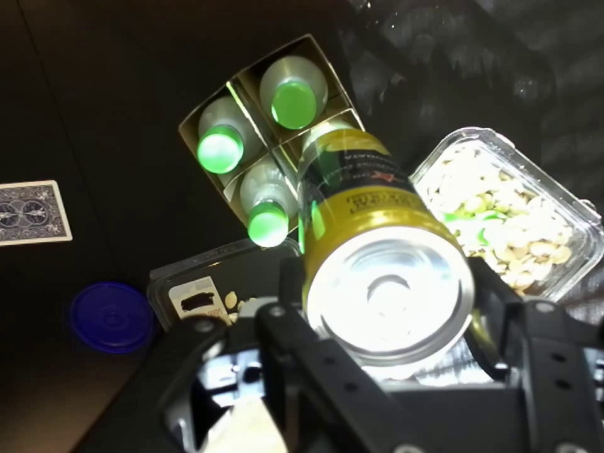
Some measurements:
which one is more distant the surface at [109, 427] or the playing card the playing card
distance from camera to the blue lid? 508mm
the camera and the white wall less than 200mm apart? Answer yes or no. I can't answer that: there isn't a white wall in the photo.
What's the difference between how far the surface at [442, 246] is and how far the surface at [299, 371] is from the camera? 55mm
